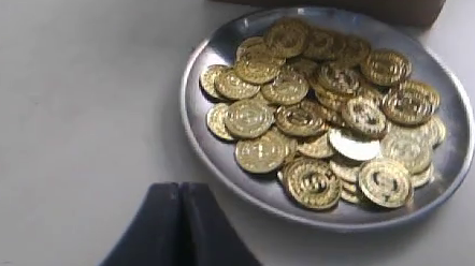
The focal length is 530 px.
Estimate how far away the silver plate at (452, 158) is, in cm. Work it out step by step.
Physical span ≈ 19.3 cm
Edges: (181, 83), (472, 152)
Span in the image = sqrt((472 - 181)^2 + (152 - 83)^2) = 299 px
Depth = focal length * physical span / span in the image = 530 * 19.3 / 299 = 34.2 cm
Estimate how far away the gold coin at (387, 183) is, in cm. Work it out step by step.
Physical span ≈ 3.1 cm
Edges: (359, 183), (409, 183)
Span in the image = 409 - 359 = 50 px
Depth = focal length * physical span / span in the image = 530 * 3.1 / 50 = 32.9 cm
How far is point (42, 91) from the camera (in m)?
0.40
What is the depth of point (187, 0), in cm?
47.1
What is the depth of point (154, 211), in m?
0.10
